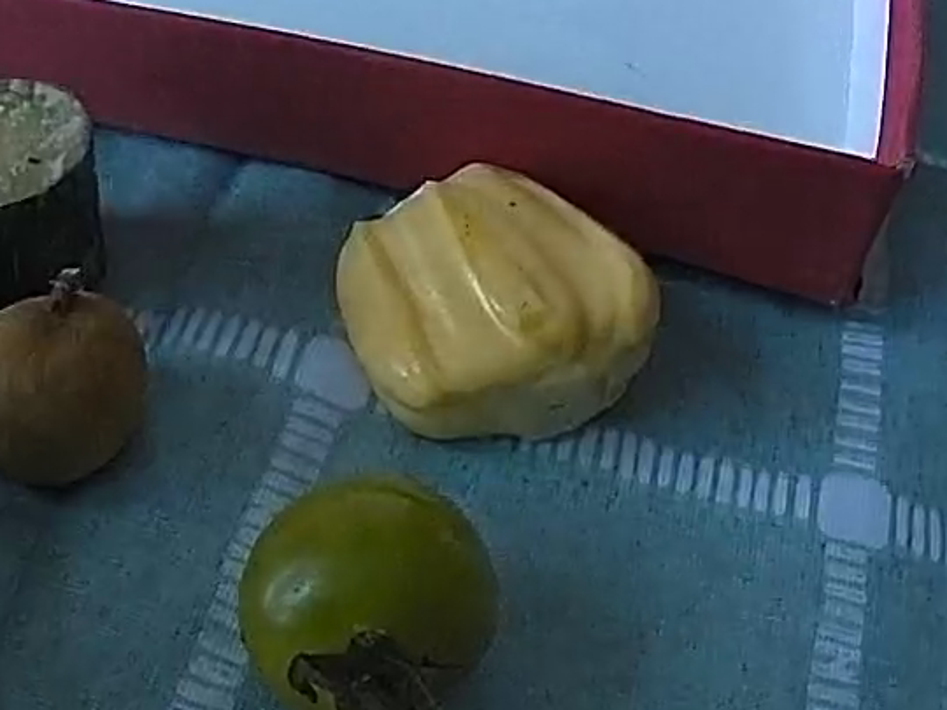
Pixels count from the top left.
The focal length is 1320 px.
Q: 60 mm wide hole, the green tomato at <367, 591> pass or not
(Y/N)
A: Y
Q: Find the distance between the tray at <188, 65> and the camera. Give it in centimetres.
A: 22.4 cm
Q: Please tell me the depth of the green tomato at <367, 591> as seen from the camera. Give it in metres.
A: 0.165 m
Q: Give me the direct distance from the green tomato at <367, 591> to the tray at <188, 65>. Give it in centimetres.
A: 11.5 cm
